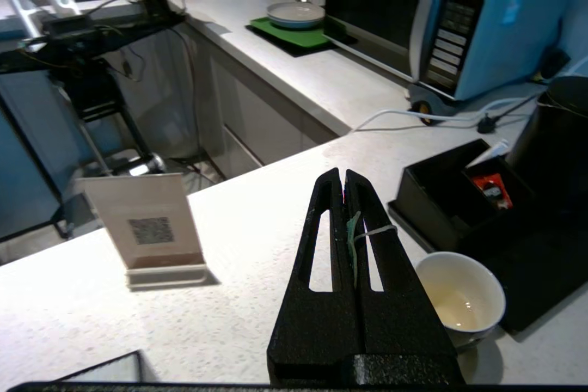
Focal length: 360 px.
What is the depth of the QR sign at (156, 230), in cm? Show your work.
Real size ≈ 4.4 cm
Edges: (132, 232), (171, 229)
Apparent size = √((171 - 132)² + (232 - 229)²) = 39 px
Depth = focal length · real size / apparent size = 360 · 4.4 / 39 = 40.6 cm
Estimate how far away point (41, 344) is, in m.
0.385
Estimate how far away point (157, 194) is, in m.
0.375
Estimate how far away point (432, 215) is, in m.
0.462
